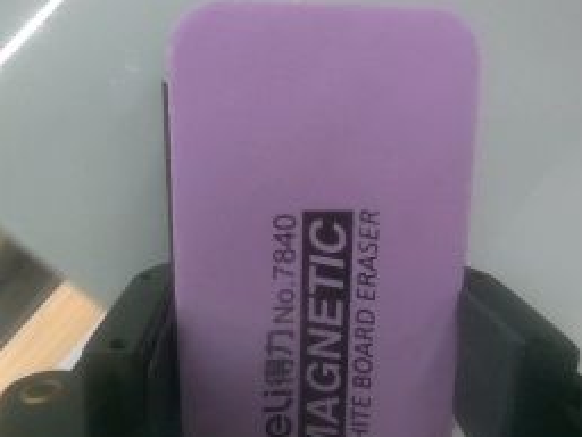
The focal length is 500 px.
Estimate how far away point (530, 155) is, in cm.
15.3
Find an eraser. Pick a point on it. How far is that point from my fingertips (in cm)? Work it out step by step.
Where the fingertips would meet: pixel (303, 301), depth ≈ 11.4 cm
Eraser: pixel (323, 92), depth ≈ 7.6 cm
Ahead = object depth - fingertip depth = 7.6 - 11.4 = -3.8 cm
Right of the fingertips ≈ 0.0 cm
Down from the fingertips ≈ -3.5 cm
Distance = √(ahead² + right² + down²) = √((-3.8)² + 0.0² + (-3.5)²) = 5.2 cm
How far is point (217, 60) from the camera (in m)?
0.075
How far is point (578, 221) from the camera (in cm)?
16.7
